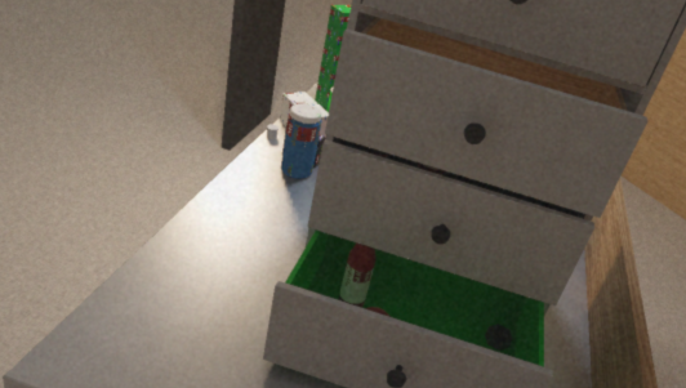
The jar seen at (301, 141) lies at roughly 1.322 m from the camera.
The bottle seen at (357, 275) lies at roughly 0.993 m from the camera.
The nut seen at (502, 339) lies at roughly 1.006 m from the camera.
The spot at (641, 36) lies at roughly 0.752 m from the camera.
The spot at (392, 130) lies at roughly 0.821 m from the camera.
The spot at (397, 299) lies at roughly 1.076 m from the camera.
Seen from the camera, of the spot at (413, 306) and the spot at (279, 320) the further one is the spot at (413, 306).
